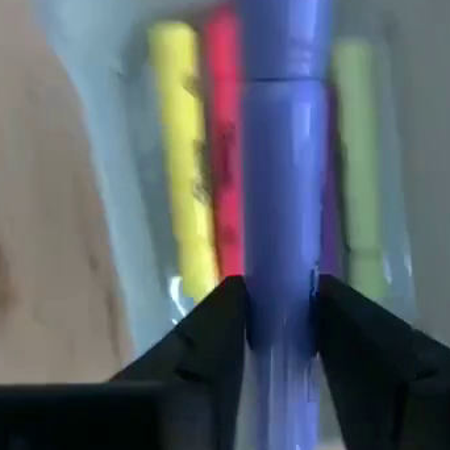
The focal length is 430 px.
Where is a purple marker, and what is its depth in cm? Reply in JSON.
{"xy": [286, 13], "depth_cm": 8.2}
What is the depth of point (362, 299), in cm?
8.9
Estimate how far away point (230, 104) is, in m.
0.181
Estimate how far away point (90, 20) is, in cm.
19.3
